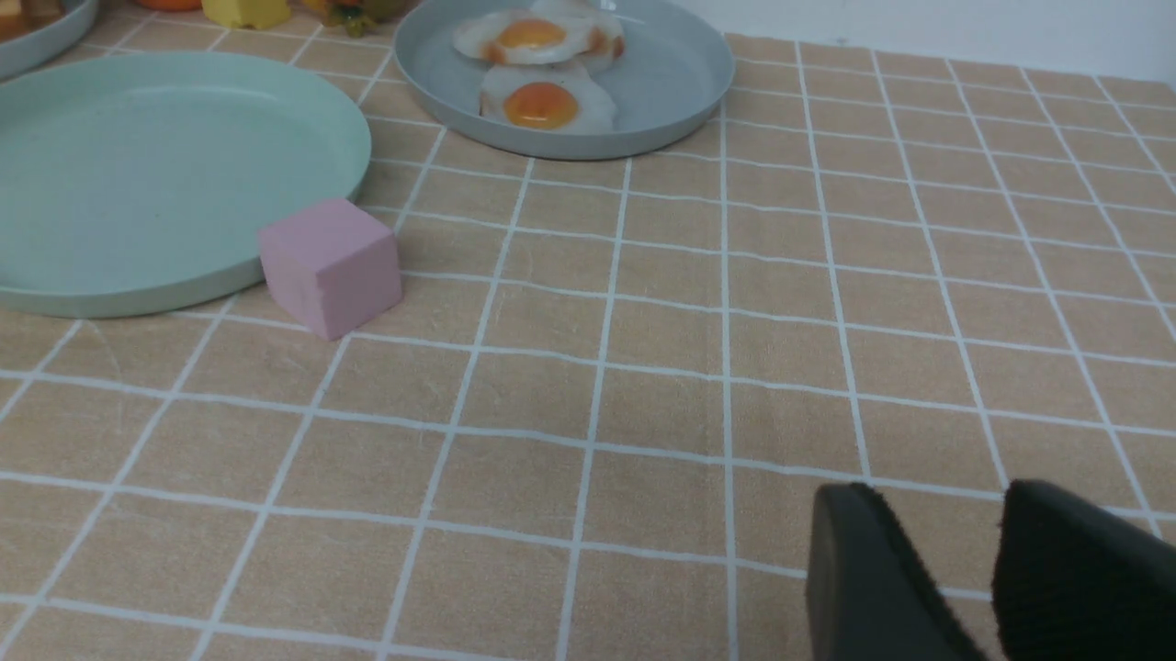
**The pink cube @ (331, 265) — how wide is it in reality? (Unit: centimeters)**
5.2 centimeters

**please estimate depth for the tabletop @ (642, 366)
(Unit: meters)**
0.315 meters

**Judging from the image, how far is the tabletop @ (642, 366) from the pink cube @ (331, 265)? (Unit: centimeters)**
11.8 centimeters

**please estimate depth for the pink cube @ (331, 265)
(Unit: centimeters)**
29.2 centimeters

